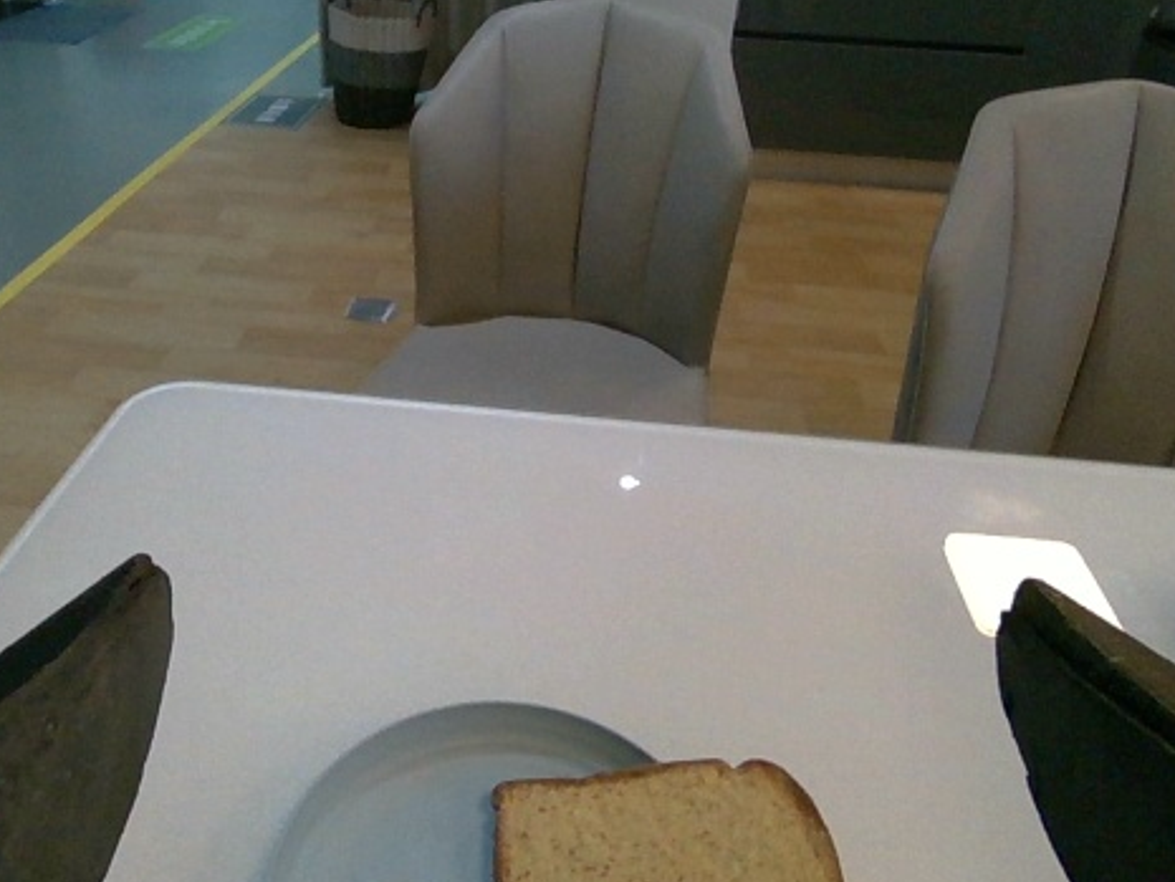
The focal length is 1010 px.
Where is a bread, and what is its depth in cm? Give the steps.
Pixel: (678, 868)
Edges: (496, 870), (840, 870)
Size in pixels = 840 − 496 = 344 px
Real size ≈ 14.0 cm
Depth = focal length × real size / size in pixels = 1010 × 14.0 / 344 = 41.1 cm
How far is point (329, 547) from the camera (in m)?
0.662
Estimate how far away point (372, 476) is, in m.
0.731
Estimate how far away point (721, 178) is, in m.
1.185
